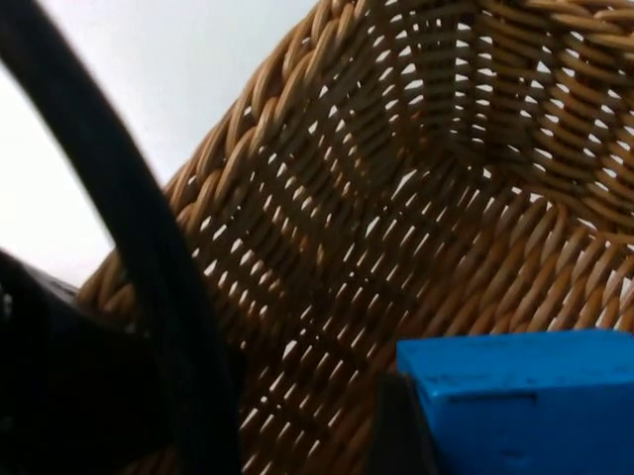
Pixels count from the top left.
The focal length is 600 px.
<question>Say the depth of the spot at (309, 449).</question>
<answer>Approx. 0.216 meters.</answer>
<question>Say the depth of the blue cube @ (525, 402).</question>
<answer>Approx. 0.095 meters.</answer>
<question>Say the depth of the spot at (249, 93).</question>
<answer>Approx. 0.176 meters.</answer>
<question>Say the depth of the spot at (288, 350).</question>
<answer>Approx. 0.230 meters.</answer>
<question>Say the depth of the spot at (532, 405).</question>
<answer>Approx. 0.095 meters.</answer>
